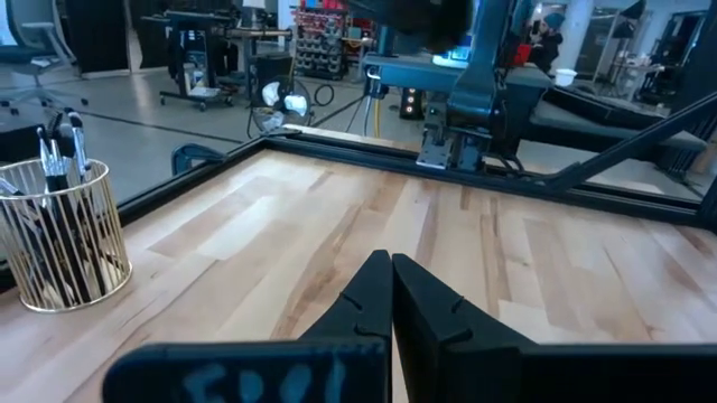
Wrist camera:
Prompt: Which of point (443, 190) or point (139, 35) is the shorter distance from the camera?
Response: point (443, 190)

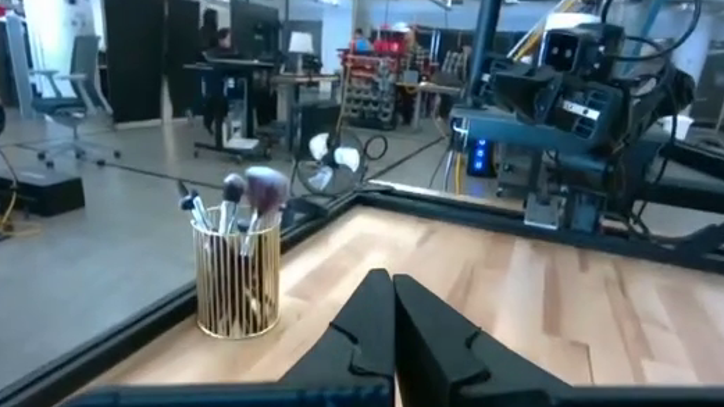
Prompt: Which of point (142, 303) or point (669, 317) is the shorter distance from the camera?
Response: point (669, 317)

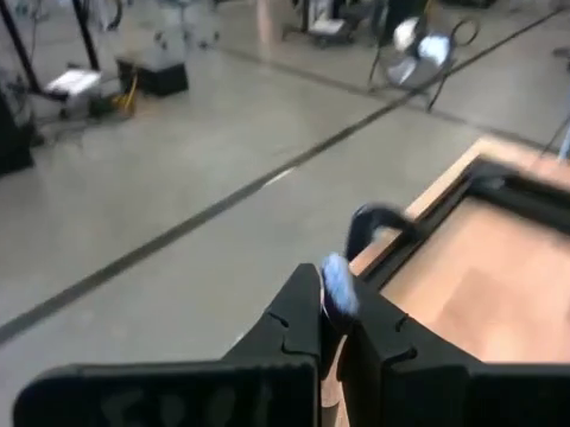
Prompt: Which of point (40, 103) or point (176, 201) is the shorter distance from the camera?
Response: point (176, 201)

